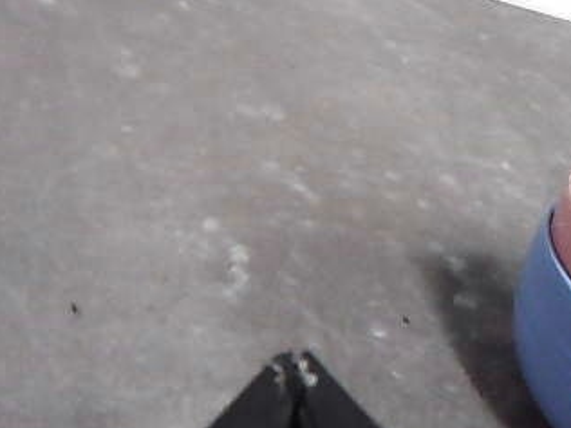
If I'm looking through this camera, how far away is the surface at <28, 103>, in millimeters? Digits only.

394

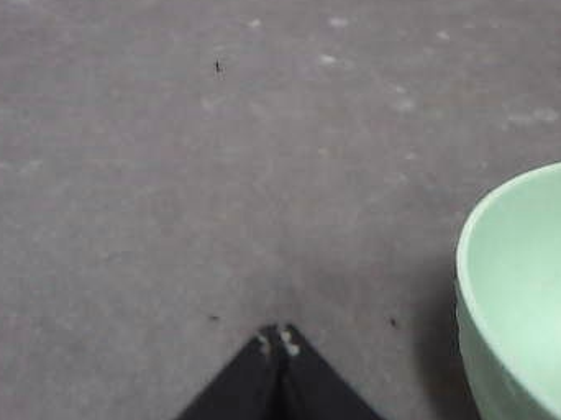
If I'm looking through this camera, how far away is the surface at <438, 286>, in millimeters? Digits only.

329

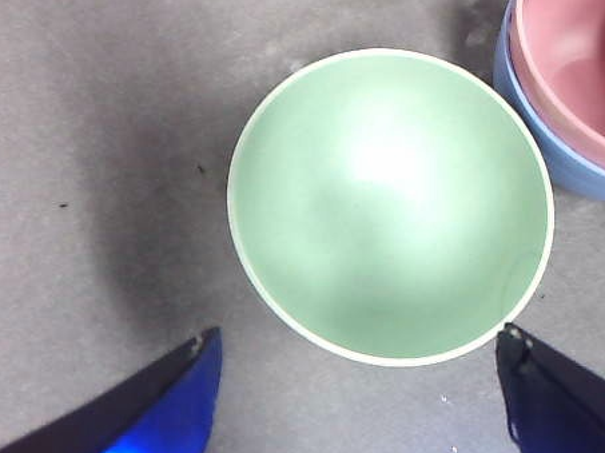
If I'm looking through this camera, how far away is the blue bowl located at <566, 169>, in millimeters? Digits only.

291

